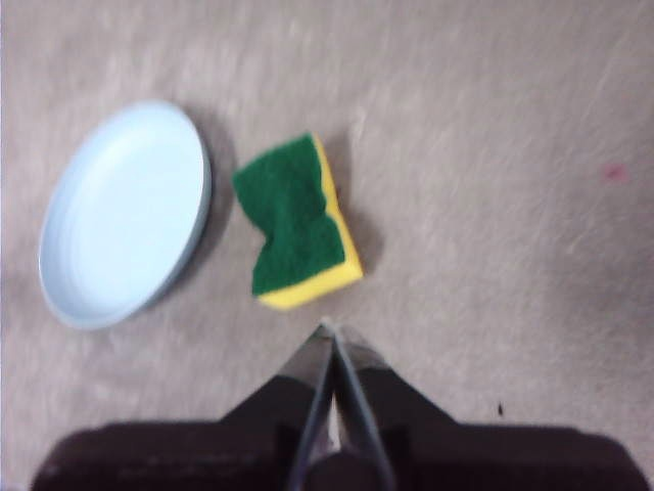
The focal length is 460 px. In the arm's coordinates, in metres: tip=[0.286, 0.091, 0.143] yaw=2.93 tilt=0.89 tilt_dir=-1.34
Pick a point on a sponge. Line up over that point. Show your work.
Sponge: pixel (308, 260)
Going straight down, the gripper lands at: (452, 383)
Gap right in the picture ≈ -0.069 m
Gap up in the picture ≈ 0.068 m
Picture right, in the arm's axes = (cos(yaw), sin(yaw)) = (cos(2.93), sin(2.93)) = (-0.978, 0.210)
Picture up, in the arm's axes = (-sin(yaw), cos(yaw)) = (-0.210, -0.978)
Move = gap right · picture right + gap up · picture up = -0.069 · (-0.978, 0.210) + 0.068 · (-0.210, -0.978) = (0.053, -0.081) m
New position = tip + move = (0.286, 0.091) + (0.053, -0.081) = (0.339, 0.010) m
Length of the move = √(0.053² + (-0.081)²) = 0.097 m
Lined up to begin with (within 0.02 m)? 0.097 ≥ 0.02, so no
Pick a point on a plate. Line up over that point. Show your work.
Plate: pixel (126, 217)
Going straight down, the gripper lands at: (452, 383)
Gap right in the picture ≈ -0.275 m
Gap up in the picture ≈ 0.155 m
Picture right, in the arm's axes = (cos(yaw), sin(yaw)) = (cos(2.93), sin(2.93)) = (-0.978, 0.210)
Picture up, in the arm's axes = (-sin(yaw), cos(yaw)) = (-0.210, -0.978)
Move = gap right · picture right + gap up · picture up = -0.275 · (-0.978, 0.210) + 0.155 · (-0.210, -0.978) = (0.236, -0.209) m
New position = tip + move = (0.286, 0.091) + (0.236, -0.209) = (0.522, -0.118) m
Length of the move = √(0.236² + (-0.209)²) = 0.315 m
Lined up to begin with (within 0.02 m)? 0.315 ≥ 0.02, so no
